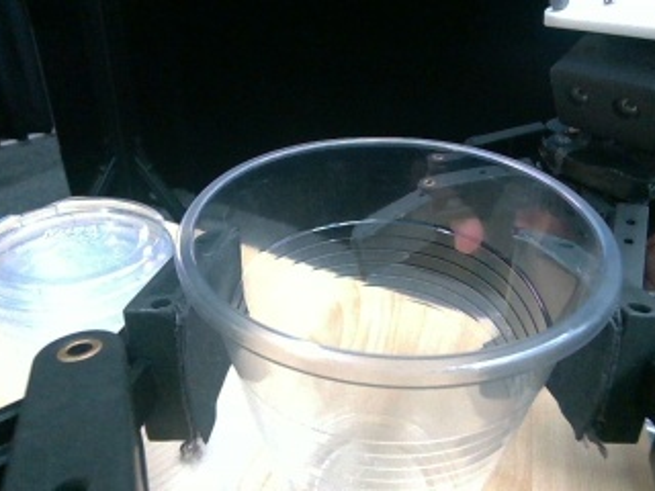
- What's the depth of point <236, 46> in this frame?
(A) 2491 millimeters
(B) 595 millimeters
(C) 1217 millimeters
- C
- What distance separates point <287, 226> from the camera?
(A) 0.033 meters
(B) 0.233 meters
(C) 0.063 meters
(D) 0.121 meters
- D
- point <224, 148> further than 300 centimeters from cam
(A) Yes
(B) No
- B
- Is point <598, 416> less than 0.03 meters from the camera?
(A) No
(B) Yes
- A
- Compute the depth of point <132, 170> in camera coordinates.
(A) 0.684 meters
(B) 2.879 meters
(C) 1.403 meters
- C
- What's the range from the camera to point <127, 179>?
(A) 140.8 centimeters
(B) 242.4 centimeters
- A
